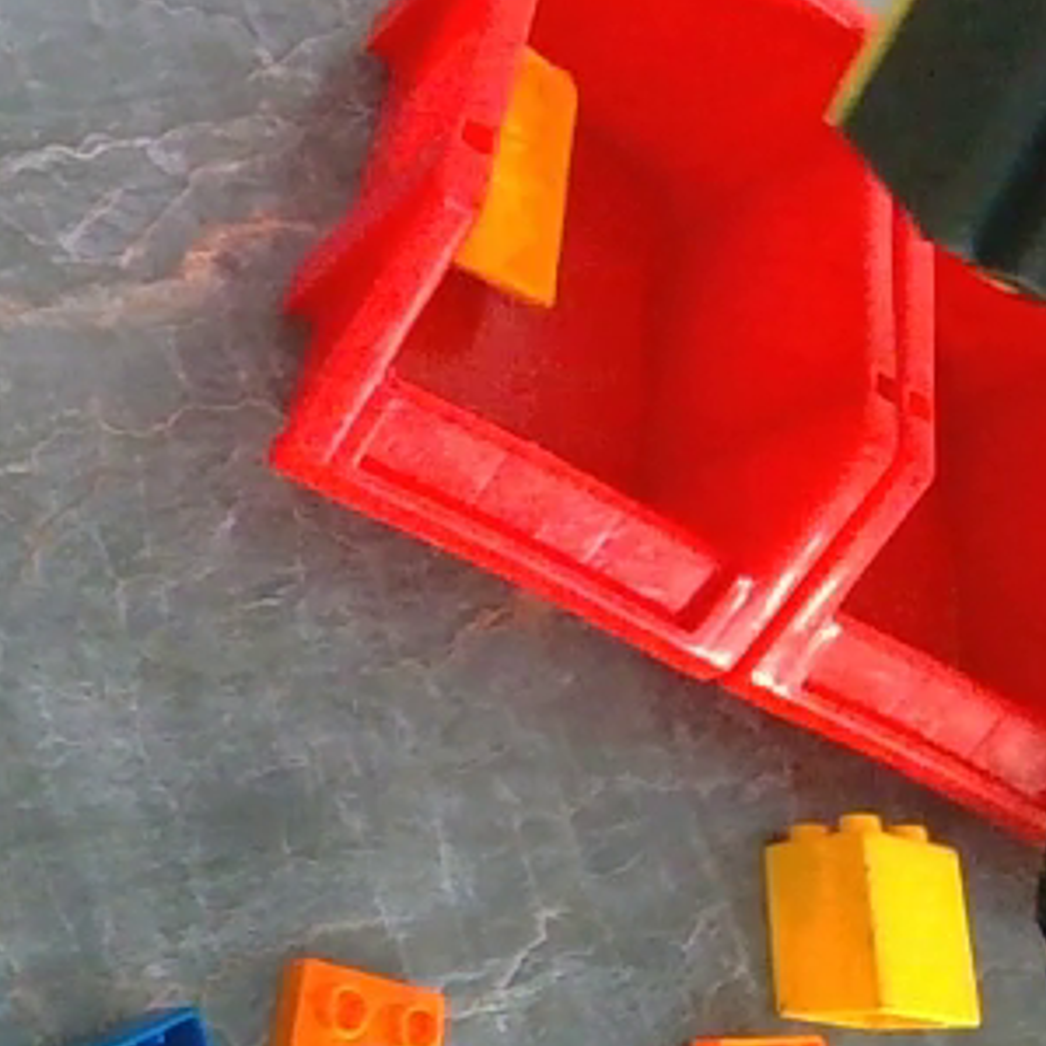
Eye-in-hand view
- Pulling the yellow brick at [869, 900] to centre it in the picture: is the trailing edge its right or left side?
- right
- If you read the photo like a line of Hebrew text, does the yellow brick at [869, 900] come before or after the middle?
- before
